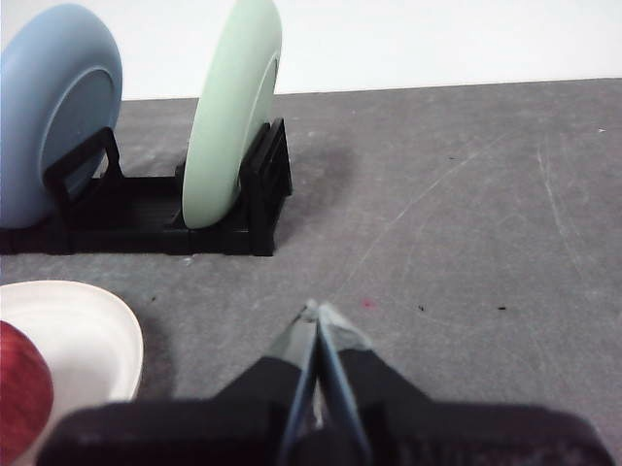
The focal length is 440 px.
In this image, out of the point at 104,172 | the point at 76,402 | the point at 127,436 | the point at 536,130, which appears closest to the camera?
the point at 127,436

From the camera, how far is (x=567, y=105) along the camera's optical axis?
603 mm

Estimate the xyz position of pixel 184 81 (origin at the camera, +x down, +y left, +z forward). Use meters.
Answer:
(-0.264, 0.235, 0.770)

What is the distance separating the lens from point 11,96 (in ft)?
0.953

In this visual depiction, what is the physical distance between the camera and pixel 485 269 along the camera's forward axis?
330mm

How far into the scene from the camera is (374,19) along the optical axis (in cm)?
68.9

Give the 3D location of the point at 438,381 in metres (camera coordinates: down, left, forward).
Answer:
(0.086, -0.069, 0.252)

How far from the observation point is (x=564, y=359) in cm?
25.9

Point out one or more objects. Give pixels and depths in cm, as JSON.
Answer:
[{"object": "plate", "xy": [78, 329], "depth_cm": 29.5}, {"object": "apple", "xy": [21, 387], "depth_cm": 21.1}]

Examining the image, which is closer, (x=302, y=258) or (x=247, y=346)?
(x=247, y=346)

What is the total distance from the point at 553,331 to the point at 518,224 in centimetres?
12.3

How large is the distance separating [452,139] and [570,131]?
140 mm

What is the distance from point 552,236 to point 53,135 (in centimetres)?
40.4

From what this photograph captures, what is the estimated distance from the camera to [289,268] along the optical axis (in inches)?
13.76

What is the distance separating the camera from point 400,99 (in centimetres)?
68.0

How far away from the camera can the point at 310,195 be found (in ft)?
1.469

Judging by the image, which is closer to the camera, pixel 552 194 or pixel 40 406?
pixel 40 406

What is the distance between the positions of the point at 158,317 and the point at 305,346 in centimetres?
24.2
